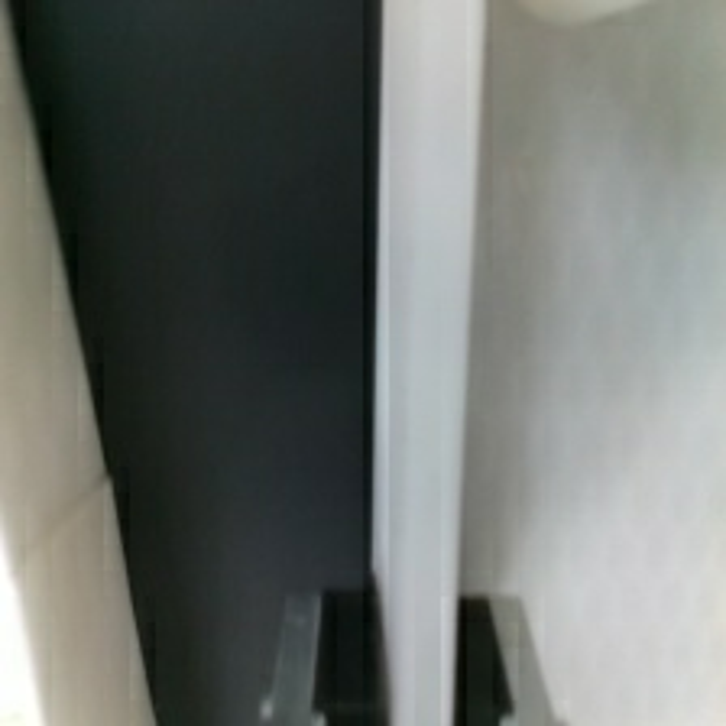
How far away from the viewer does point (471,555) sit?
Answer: 89 mm
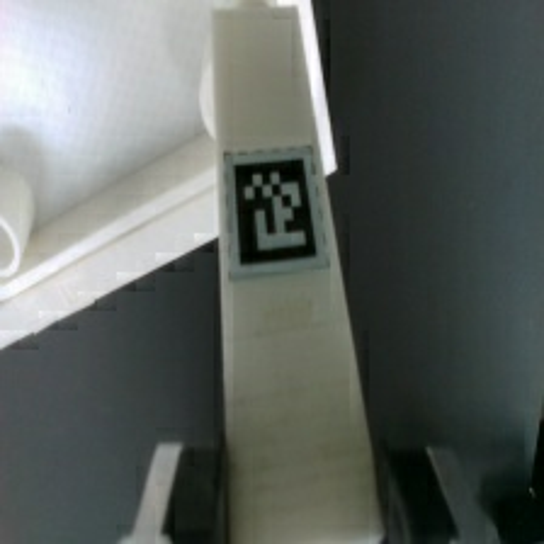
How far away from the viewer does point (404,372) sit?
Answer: 365 mm
